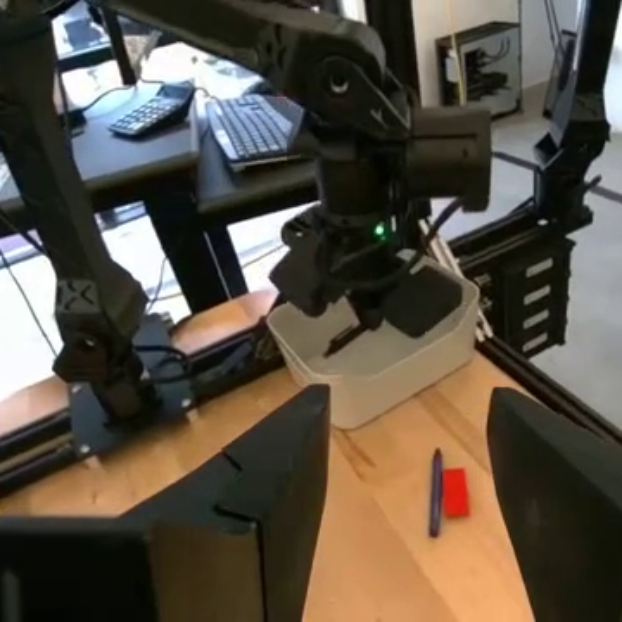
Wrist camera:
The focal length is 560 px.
<question>How far from the camera would you say the wider white bin seen at column 365, row 382 is? Reply in plain English.</question>
<answer>The wider white bin seen at column 365, row 382 sits about 525 mm away.</answer>
<question>If I want the jaws centered on the black pen seen at column 437, row 460 vertically in the wrist view, how far up or down do I go? Reply in plain English.</question>
<answer>Approximately 238 mm down.</answer>
<question>Please report the distance between the fingertips and the red eraser seen at column 456, row 508. Reply in plain English.</question>
<answer>385 mm away.</answer>
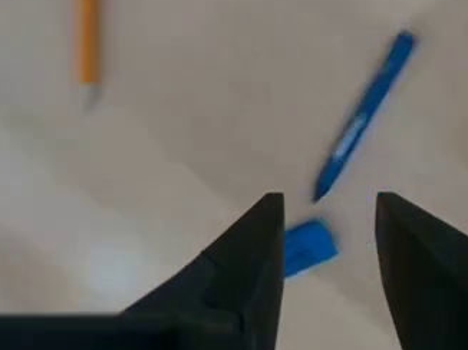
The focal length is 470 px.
<question>How far from the camera would you say the orange pencil seen at column 88, row 46 is? Reply in plain English.</question>
<answer>The orange pencil seen at column 88, row 46 sits about 203 mm away.</answer>
<question>If I want the jaws centered on the orange pencil seen at column 88, row 46 vertically in the wrist view, how far up or down do I go? Reply in plain English.</question>
<answer>Approximately 19 mm up.</answer>
<question>Please report the distance between the fingertips and the blue eraser seen at column 312, row 250. Reply in plain English.</question>
<answer>125 mm away.</answer>
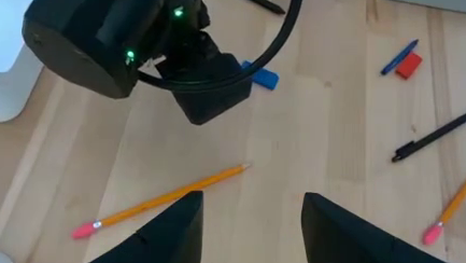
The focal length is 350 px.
<question>How far from the camera would you say the orange pencil seen at column 431, row 235 is? Reply in plain English.</question>
<answer>The orange pencil seen at column 431, row 235 sits about 382 mm away.</answer>
<question>If I want the jaws centered on the orange pencil seen at column 431, row 235 vertically in the wrist view, how far up or down do I go? Reply in plain English.</question>
<answer>Approximately 165 mm down.</answer>
